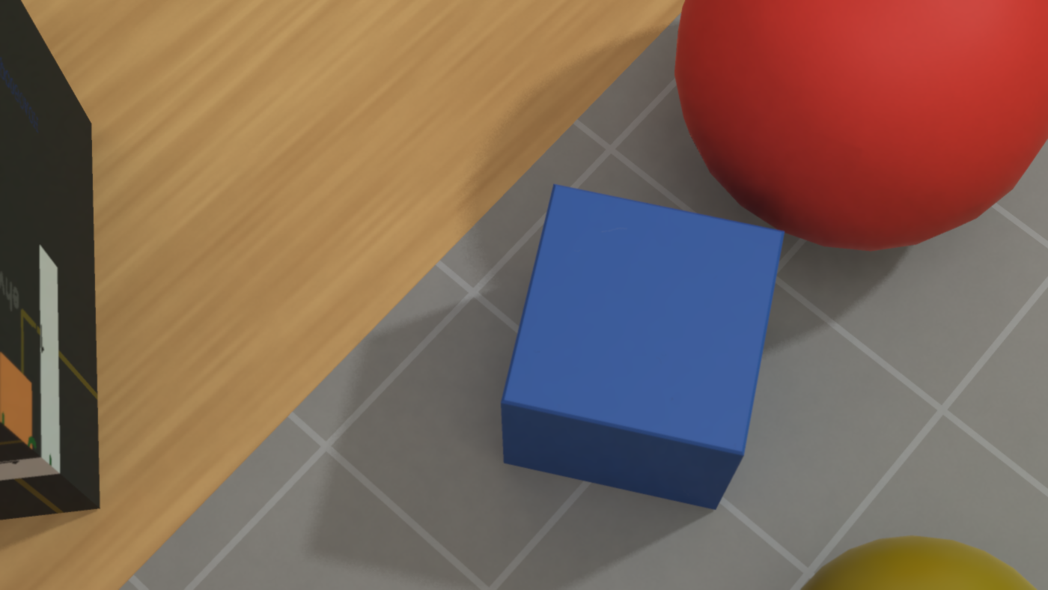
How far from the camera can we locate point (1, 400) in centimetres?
27.0

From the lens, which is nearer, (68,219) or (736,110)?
(736,110)

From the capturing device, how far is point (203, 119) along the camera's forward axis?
36.5cm

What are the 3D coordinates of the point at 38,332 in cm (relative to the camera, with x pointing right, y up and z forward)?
(-9.3, -0.7, 29.8)

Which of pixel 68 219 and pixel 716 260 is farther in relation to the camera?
pixel 68 219

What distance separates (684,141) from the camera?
0.36 metres

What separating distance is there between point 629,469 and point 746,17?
0.09 metres

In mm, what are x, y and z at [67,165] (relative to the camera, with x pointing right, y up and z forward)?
(-99, 28, 336)

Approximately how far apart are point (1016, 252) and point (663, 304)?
10.1cm

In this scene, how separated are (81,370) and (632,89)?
14.1 cm

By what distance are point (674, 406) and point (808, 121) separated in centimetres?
6.0

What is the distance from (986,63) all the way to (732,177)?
55 millimetres

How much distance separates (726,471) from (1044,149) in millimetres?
122

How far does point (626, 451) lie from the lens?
0.996 feet

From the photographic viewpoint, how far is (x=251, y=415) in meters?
0.34

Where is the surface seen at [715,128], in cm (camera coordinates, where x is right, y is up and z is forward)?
(3.8, 3.4, 31.2)

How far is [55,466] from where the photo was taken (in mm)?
300

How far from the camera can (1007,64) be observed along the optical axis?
0.29m

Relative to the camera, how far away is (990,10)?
29.2cm

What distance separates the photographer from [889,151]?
11.58 inches
